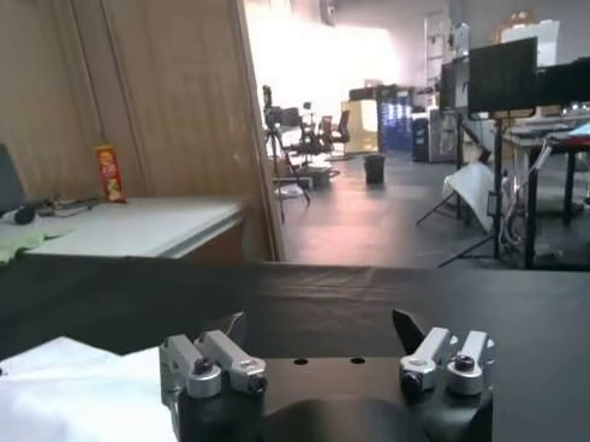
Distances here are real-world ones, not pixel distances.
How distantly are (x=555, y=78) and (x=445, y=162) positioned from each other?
2.714 metres

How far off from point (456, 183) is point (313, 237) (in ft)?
3.989

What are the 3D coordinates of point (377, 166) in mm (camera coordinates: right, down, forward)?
(1100, -721, 5226)

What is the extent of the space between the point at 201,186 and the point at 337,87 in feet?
16.801

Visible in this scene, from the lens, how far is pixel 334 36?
6016 millimetres

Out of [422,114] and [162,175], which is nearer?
[162,175]

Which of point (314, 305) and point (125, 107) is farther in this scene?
point (125, 107)

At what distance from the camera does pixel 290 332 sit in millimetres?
465

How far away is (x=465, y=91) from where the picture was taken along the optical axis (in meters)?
2.709

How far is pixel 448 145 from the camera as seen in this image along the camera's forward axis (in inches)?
229.64

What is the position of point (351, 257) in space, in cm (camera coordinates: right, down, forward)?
(40.6, 26.2, 282.4)

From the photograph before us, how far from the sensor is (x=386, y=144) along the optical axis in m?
6.497

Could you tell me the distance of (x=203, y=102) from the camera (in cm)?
149.0

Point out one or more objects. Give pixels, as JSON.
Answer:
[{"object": "T-shirt", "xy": [59, 386]}]

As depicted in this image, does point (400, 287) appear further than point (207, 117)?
No

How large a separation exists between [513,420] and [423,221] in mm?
3261

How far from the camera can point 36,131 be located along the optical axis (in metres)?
1.783

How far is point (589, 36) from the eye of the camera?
5.621m
